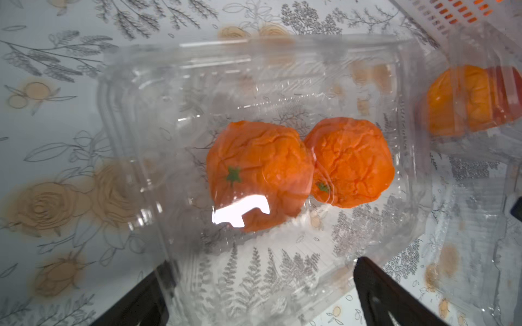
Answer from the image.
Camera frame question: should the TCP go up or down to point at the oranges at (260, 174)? up
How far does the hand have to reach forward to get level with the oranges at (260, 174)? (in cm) 3.0
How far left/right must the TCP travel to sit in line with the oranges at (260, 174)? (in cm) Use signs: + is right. -0.2
